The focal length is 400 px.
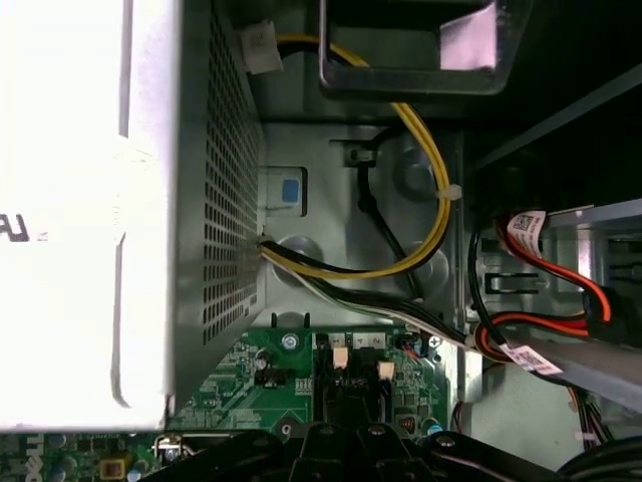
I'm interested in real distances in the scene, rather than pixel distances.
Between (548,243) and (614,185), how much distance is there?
102 mm

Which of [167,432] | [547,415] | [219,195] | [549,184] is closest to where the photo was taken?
[219,195]

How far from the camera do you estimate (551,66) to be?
13.7 centimetres

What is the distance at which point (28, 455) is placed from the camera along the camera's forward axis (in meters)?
0.190

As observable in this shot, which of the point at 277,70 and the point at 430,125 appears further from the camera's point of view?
the point at 430,125

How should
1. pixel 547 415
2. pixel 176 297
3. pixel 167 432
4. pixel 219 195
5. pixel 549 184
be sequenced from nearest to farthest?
pixel 176 297
pixel 219 195
pixel 549 184
pixel 167 432
pixel 547 415

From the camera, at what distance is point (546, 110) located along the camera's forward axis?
18.2 centimetres

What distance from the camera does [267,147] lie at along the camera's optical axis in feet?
0.697

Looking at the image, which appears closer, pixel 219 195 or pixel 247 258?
pixel 219 195

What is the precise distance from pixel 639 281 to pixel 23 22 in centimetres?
26.8

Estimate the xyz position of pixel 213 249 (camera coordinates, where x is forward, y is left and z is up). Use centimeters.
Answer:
(8.5, 2.3, -0.1)

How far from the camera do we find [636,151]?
0.109m

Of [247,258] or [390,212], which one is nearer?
[247,258]

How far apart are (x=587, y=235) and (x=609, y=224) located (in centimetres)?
5.5

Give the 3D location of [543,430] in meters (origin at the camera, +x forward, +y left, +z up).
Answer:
(0.220, -0.125, -0.103)

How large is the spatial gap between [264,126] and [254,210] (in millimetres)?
68

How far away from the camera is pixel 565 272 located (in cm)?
13.5

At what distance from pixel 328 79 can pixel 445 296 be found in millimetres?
171

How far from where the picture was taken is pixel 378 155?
0.215 meters

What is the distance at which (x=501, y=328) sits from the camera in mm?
166

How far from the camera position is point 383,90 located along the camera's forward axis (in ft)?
0.208

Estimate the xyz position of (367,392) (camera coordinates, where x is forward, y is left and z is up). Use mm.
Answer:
(183, -22, -67)

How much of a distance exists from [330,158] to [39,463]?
0.685 feet
